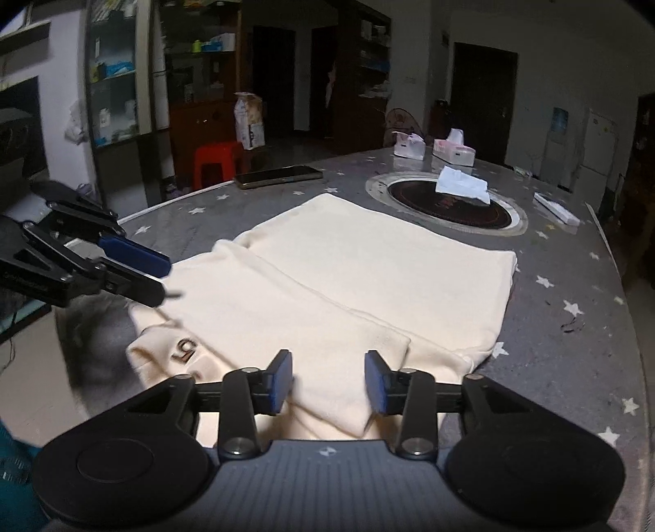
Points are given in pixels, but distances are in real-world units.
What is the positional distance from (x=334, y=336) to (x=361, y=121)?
13.430 ft

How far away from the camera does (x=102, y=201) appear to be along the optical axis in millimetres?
1343

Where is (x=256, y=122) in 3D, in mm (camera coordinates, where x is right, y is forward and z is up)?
(-553, 2090, 1255)

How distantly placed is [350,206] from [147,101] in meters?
1.636

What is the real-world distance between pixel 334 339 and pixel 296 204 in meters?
0.297

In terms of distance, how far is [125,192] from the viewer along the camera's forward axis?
1638 millimetres

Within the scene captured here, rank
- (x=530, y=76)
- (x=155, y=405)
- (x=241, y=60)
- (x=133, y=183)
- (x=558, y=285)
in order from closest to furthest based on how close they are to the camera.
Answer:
(x=155, y=405) → (x=558, y=285) → (x=133, y=183) → (x=241, y=60) → (x=530, y=76)

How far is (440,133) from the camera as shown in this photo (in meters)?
3.869

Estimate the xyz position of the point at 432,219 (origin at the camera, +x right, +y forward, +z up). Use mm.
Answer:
(159, 431, 96)

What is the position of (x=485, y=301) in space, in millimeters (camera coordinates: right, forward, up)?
(146, 254, -17)

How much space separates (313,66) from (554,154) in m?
4.021

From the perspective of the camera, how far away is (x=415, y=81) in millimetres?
3439

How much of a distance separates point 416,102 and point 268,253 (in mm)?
4322

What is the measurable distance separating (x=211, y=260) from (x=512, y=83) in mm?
5139

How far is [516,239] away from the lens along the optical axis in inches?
15.48

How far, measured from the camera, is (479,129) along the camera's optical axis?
3906 mm

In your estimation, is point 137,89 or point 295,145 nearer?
point 137,89

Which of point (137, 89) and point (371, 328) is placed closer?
point (371, 328)

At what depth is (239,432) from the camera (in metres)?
0.060

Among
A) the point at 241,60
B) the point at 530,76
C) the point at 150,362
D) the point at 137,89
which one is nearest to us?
the point at 150,362

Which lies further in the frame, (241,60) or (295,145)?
(295,145)

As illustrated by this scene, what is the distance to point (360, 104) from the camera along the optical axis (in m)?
3.484

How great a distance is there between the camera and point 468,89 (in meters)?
3.691
